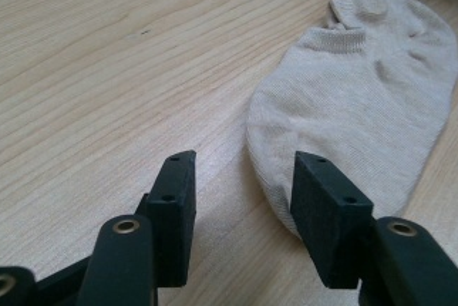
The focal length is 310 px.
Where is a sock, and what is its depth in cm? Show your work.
Pixel: (352, 101)
Edges: (269, 76), (429, 153)
Size in pixels = sqrt((429 - 269)**2 + (153 - 76)**2) = 178 px
True size ~ 8.2 cm
Depth = focal length * true size / size in pixels = 310 * 8.2 / 178 = 14.3 cm
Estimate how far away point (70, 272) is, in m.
0.065
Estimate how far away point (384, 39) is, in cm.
17.7
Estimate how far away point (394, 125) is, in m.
0.144
